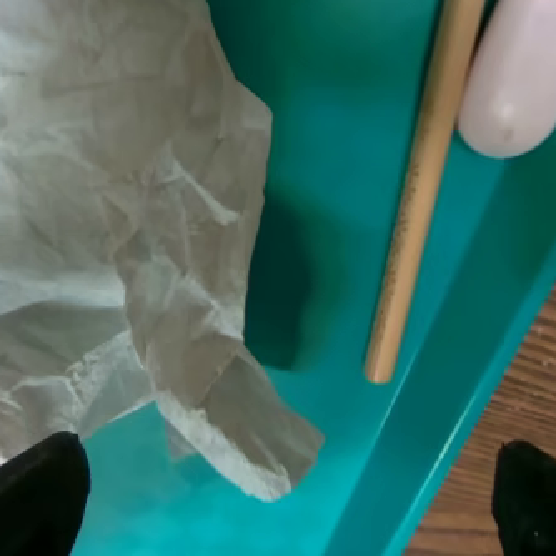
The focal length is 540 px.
If you stood in front of the camera looking at it, would the wooden stick located at (397, 295) be on your right?

No.

If this photo were printed on thin paper and held up to a light, would the white plastic handle located at (548, 19) look to the right or left of the wooden stick located at (397, 295) when seen from the front?

Right.

Does moving the white plastic handle located at (548, 19) to the image centre require increasing its x-coordinate?

No.

Reading the image line by line, starting at the top like a page of text, which of the wooden stick located at (397, 295) or the white plastic handle located at (548, 19) comes later?

The wooden stick.

